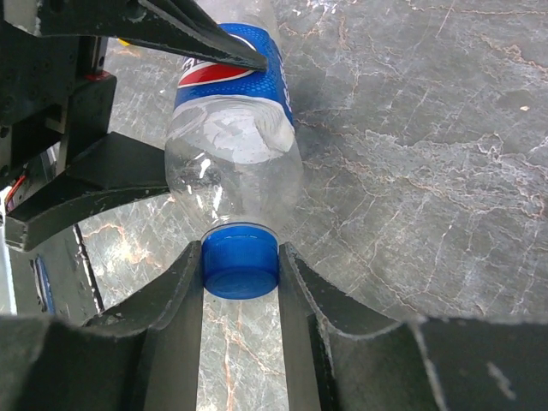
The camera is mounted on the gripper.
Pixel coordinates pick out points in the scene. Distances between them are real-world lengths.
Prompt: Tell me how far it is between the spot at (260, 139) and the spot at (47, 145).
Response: About 11.3 centimetres.

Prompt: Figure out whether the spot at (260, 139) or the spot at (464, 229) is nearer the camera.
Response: The spot at (260, 139).

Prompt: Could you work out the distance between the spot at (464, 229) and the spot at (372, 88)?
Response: About 10.2 centimetres.

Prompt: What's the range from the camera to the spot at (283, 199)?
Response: About 15.5 centimetres.

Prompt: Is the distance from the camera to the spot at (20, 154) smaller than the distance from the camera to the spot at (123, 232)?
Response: Yes.

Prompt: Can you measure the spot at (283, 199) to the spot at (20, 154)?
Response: About 12.3 centimetres.

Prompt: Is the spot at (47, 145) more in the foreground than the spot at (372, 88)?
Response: Yes.

